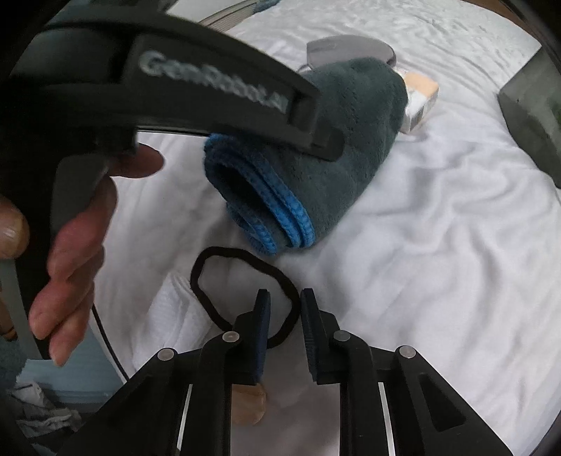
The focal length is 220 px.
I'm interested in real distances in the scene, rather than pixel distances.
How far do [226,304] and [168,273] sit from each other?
0.052 m

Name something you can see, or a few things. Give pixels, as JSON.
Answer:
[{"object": "black hair tie", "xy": [245, 281]}, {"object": "white folded tissue", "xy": [175, 316]}]

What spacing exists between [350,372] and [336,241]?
7.0 cm

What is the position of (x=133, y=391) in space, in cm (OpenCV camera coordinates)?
(-4.9, 5.0, 4.3)

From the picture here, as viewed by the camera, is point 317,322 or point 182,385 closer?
point 182,385

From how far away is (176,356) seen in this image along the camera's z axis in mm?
65

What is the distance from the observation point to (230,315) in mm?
117

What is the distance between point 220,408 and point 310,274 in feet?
0.267

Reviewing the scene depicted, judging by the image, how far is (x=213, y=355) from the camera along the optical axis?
6.4 cm

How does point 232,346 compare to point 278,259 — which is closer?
point 232,346

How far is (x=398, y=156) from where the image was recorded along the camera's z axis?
0.117 meters

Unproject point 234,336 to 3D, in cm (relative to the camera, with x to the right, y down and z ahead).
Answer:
(-1.9, 3.7, 7.4)

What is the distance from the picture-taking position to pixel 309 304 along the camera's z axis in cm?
9.7

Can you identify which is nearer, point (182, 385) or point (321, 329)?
point (182, 385)

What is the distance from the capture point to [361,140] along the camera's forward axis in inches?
3.56

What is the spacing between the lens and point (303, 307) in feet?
0.327

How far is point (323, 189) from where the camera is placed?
0.296ft

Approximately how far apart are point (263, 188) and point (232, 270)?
0.062 metres
